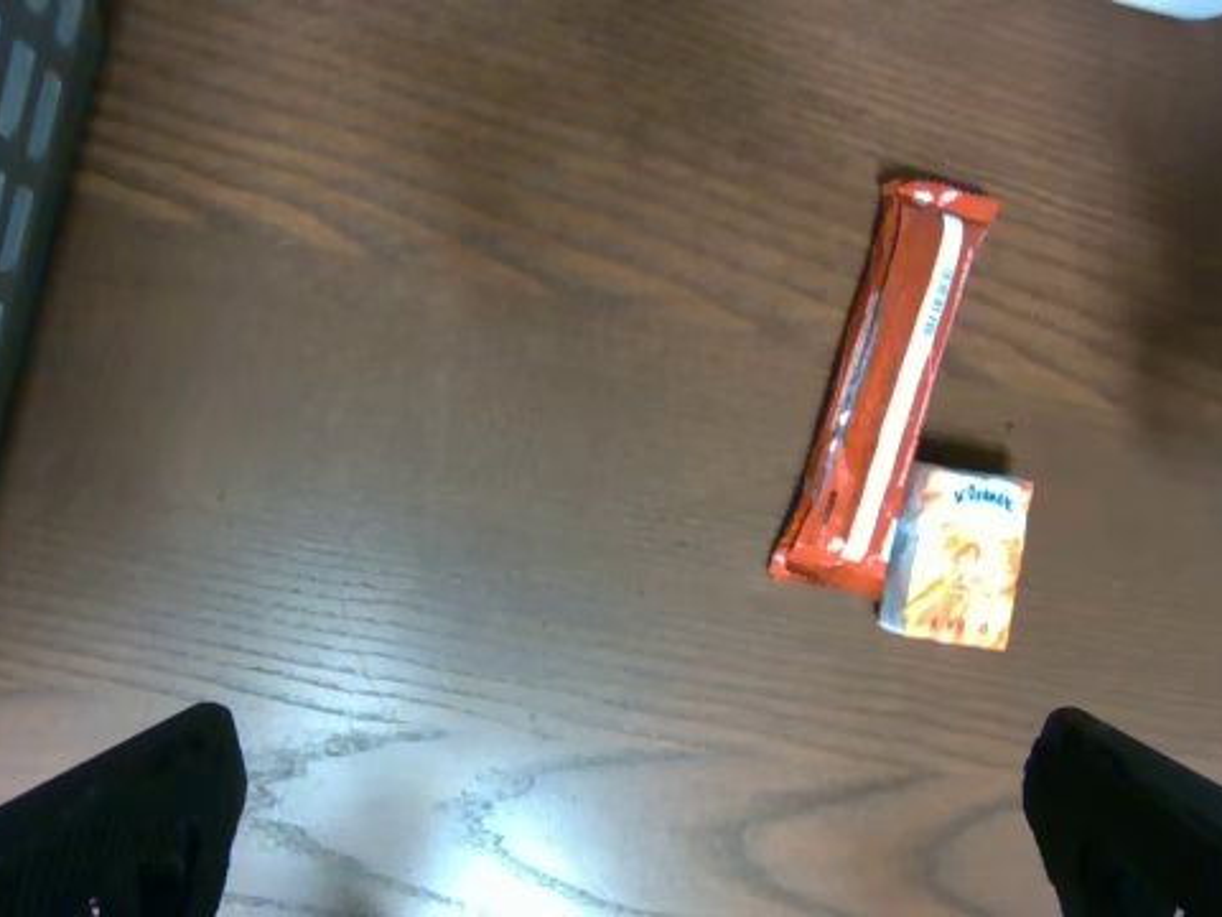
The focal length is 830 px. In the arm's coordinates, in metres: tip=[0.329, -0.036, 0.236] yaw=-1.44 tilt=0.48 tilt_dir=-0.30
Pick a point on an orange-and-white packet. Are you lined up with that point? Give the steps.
Orange-and-white packet: pixel (831, 551)
Where the gripper would land: (493, 529)
Gap right in the image ≈ 0.140 m
Gap up in the image ≈ -0.009 m
Image right, in the arm's axes = (cos(yaw), sin(yaw)) = (cos(-1.44), sin(-1.44)) = (0.130, -0.991)
Image up, in the arm's axes = (-sin(yaw), cos(yaw)) = (0.991, 0.130)
Move = gap right · image right + gap up · image up = 0.140 · (0.130, -0.991) + (-0.009) · (0.991, 0.130) = (0.009, -0.140) m
Target = tip + move = (0.329, -0.036) + (0.009, -0.140) = (0.338, -0.176) m
Length of the move = √(0.009² + (-0.140)²) = 0.140 m
Lined up (within 0.02 m)? 0.140 ≥ 0.02, so no
